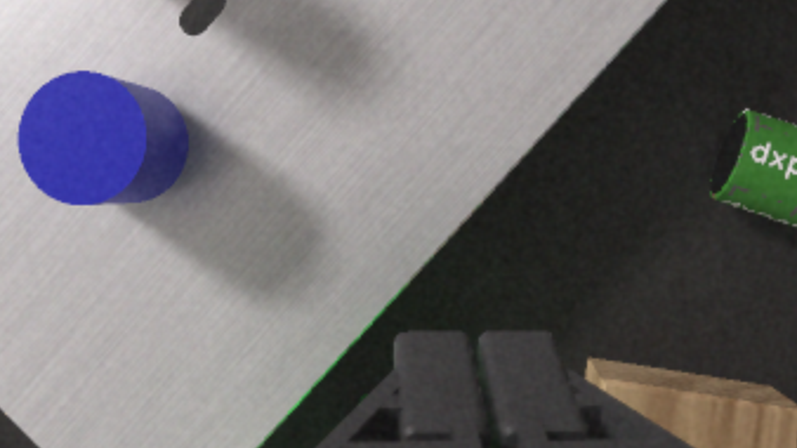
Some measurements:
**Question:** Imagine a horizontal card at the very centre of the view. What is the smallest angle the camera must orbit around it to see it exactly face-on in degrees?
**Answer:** 5

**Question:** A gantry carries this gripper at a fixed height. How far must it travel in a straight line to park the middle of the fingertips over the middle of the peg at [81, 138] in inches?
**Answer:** 3.3

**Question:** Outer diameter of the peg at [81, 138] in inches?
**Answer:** 1.0

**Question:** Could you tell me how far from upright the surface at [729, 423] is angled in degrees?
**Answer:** 90

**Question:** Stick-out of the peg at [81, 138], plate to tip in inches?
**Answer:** 1.1

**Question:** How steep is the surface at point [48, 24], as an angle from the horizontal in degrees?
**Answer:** 0

